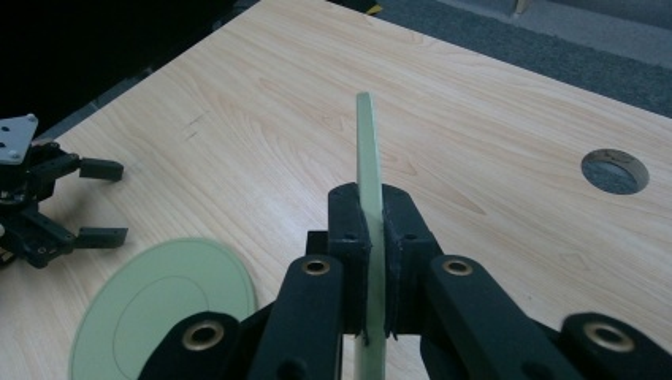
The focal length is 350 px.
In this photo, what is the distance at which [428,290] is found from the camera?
0.241ft

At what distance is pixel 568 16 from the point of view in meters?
1.254

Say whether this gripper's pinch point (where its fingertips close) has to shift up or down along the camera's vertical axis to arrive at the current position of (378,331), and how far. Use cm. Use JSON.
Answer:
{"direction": "down", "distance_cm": 2.8}

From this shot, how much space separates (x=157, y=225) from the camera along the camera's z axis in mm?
353

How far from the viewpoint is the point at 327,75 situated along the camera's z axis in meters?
0.436

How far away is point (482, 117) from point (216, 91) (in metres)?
0.332

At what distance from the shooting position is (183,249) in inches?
12.61

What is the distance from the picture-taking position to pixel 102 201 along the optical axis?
38.5 cm

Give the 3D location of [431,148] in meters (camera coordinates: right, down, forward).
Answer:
(0.097, -0.042, 0.347)

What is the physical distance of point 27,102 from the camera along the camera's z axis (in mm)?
617

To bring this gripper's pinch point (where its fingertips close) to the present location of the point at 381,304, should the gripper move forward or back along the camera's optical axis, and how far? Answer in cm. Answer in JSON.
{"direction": "back", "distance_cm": 2.7}

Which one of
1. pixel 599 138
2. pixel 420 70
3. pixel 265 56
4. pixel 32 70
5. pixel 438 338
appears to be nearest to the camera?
pixel 438 338

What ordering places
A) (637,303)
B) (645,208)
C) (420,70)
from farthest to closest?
(420,70)
(645,208)
(637,303)

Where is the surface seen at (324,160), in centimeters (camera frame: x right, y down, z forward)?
(-1.2, -3.0, 36.1)

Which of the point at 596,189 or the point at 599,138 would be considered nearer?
the point at 596,189

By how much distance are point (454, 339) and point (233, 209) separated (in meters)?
0.313

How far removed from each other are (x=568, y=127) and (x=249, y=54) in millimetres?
404

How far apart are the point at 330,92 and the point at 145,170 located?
23.7cm

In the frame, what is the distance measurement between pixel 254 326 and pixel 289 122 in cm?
35.4

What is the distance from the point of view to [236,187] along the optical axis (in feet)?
1.187

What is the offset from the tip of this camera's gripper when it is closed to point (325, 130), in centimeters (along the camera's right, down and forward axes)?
(-2.0, -7.2, 27.2)

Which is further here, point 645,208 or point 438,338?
point 645,208

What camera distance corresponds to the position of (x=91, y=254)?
347mm

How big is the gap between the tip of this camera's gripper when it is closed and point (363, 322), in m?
0.039

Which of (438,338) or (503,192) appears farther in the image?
(503,192)

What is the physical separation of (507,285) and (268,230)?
209 mm

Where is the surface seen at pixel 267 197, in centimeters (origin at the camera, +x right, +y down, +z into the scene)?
(-6.9, 0.8, 34.8)
